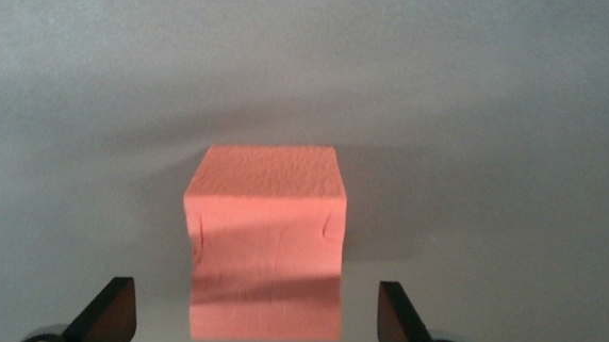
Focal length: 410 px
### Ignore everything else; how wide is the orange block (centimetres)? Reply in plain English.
The width of the orange block is 5.3cm.

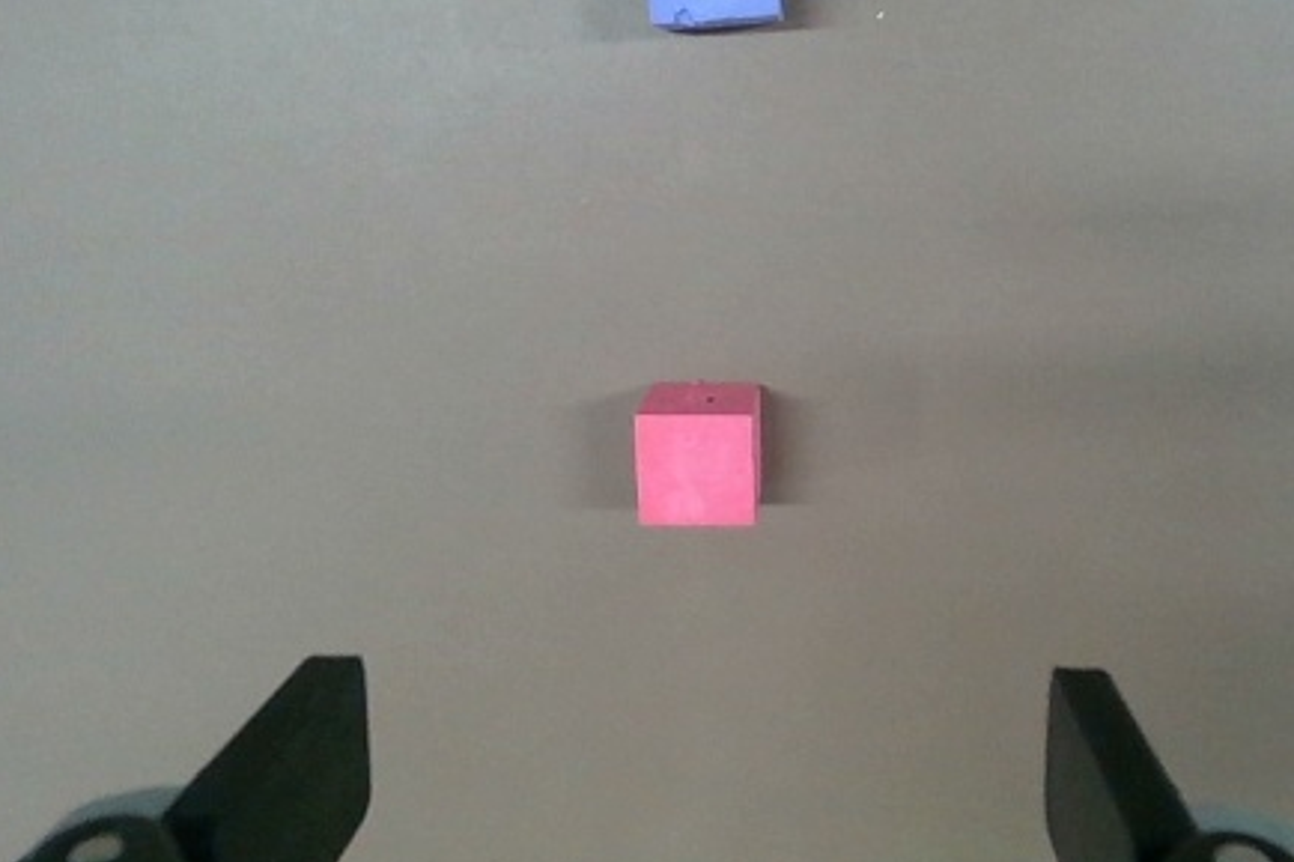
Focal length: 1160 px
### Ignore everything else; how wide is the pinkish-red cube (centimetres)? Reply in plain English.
The width of the pinkish-red cube is 6.4cm.

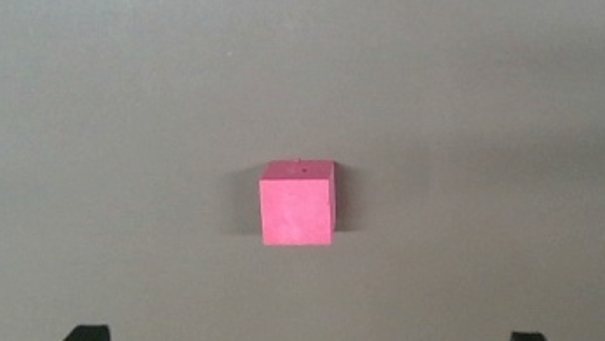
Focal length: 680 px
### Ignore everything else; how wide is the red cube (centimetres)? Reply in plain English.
The width of the red cube is 6.6cm.

